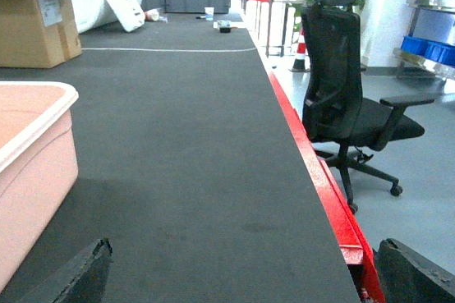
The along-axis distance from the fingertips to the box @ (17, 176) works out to 0.216 meters.
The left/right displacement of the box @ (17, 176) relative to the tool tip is 0.214 meters to the left.
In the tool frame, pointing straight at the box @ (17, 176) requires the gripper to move down.
